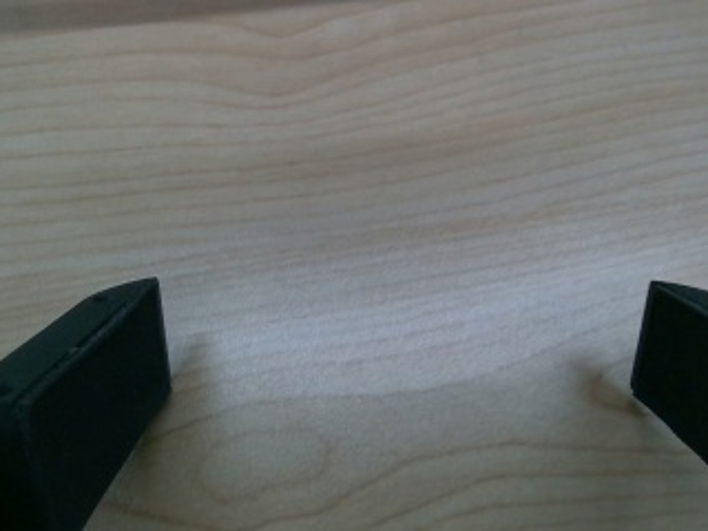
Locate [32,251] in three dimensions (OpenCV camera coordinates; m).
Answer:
(-0.075, -0.003, 0.112)

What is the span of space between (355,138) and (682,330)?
3.39 inches

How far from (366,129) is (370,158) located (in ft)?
0.033

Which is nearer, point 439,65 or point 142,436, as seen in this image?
point 142,436

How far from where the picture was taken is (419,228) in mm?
115

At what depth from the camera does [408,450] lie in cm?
9.2

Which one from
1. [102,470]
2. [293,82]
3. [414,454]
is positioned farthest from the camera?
[293,82]

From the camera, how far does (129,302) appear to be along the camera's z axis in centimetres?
7.5

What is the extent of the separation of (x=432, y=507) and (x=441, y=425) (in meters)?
0.015

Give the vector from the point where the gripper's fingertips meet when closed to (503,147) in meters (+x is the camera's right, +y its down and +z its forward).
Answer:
(0.029, -0.039, 0.013)

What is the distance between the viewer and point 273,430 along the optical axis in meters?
0.094

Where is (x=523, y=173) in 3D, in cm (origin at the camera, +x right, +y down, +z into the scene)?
(4.3, -2.4, 12.3)

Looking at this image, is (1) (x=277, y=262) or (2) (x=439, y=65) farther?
(2) (x=439, y=65)

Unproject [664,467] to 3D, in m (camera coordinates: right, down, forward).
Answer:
(0.059, 0.039, 0.091)

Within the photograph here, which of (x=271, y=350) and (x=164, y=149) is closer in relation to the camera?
(x=271, y=350)

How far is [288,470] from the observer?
0.091 metres

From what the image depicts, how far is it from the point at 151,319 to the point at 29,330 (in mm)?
44

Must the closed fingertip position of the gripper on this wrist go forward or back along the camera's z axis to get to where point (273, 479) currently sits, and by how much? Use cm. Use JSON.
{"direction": "back", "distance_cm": 2.4}

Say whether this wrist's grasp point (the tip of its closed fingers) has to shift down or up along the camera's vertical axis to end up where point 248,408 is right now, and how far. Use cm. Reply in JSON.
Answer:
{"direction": "down", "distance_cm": 2.1}

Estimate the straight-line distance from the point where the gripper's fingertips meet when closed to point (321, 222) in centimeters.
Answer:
2.5

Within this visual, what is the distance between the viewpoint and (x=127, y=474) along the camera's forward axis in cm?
9.0

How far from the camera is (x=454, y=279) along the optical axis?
0.357 ft

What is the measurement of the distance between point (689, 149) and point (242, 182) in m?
0.118

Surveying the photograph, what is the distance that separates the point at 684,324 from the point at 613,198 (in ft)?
0.178

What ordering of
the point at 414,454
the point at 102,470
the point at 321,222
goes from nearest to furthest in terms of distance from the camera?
1. the point at 102,470
2. the point at 414,454
3. the point at 321,222

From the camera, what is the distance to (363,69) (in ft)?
0.458

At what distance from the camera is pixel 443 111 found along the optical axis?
0.434 feet
